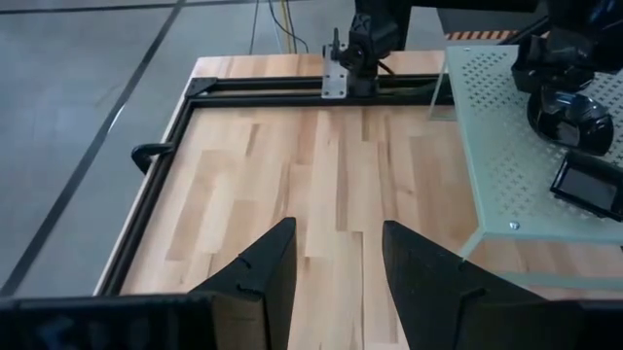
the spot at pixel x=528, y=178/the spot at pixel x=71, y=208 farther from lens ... The spot at pixel x=71, y=208
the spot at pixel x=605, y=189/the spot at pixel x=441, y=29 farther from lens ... The spot at pixel x=441, y=29
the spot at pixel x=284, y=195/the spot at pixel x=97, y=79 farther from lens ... The spot at pixel x=97, y=79
